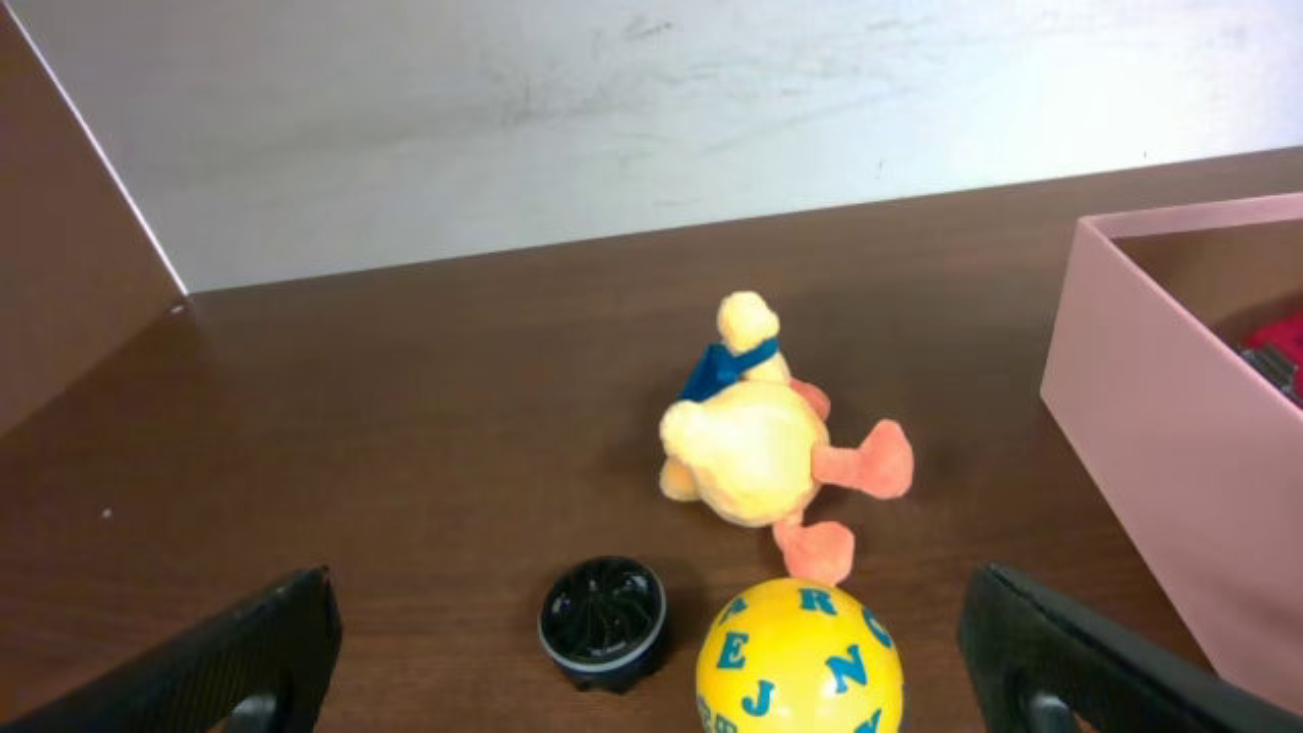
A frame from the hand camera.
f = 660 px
If image x increased to the left instead, would the x of the small black round cap at pixel <603, 630> minus the x of the yellow lettered ball at pixel <799, 662> be positive or negative? Positive
Of the yellow lettered ball at pixel <799, 662> or the small black round cap at pixel <603, 630>, which one would someone be wrong to call the one on the right in this photo? The small black round cap
If the photo were read like a map with north at the top, which of the yellow lettered ball at pixel <799, 662> or the yellow plush duck at pixel <754, 459> would be further south? The yellow lettered ball
